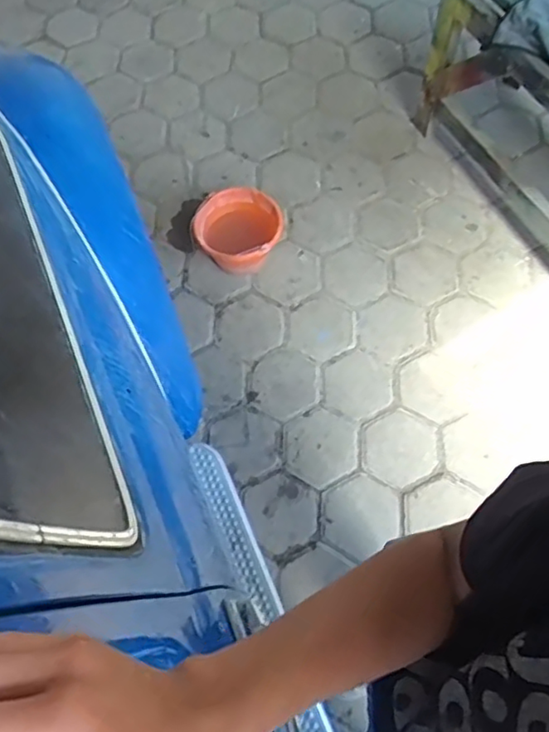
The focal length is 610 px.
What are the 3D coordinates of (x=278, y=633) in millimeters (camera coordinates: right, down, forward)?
(2, 160, 369)

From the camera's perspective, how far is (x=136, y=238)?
1.09 m

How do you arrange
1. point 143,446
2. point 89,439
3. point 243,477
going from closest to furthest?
1. point 89,439
2. point 143,446
3. point 243,477

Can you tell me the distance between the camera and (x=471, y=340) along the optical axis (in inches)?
65.58

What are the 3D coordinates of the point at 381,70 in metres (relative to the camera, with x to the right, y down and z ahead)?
(0.373, -1.026, 2.100)

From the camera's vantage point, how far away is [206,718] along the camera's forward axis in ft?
1.01

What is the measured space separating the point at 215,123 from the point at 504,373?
1228 mm

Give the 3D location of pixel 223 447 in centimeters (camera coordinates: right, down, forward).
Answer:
(-13.2, 21.1, 158.9)

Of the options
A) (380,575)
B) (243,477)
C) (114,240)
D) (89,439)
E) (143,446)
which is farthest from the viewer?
(243,477)

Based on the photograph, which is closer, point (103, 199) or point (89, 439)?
point (89, 439)

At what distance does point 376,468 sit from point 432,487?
13.9 centimetres

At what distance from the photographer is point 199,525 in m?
0.75

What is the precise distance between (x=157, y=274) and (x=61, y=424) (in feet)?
2.05

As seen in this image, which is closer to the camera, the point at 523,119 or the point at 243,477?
the point at 243,477

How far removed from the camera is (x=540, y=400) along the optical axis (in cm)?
157.1

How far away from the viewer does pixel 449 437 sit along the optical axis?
5.115ft

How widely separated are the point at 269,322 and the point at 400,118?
2.752 feet

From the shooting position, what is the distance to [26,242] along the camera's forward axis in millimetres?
709

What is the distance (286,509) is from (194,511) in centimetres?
79.3

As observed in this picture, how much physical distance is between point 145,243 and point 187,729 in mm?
925

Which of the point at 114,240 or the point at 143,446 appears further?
the point at 114,240

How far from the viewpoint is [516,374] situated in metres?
1.62

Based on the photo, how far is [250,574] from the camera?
3.969ft
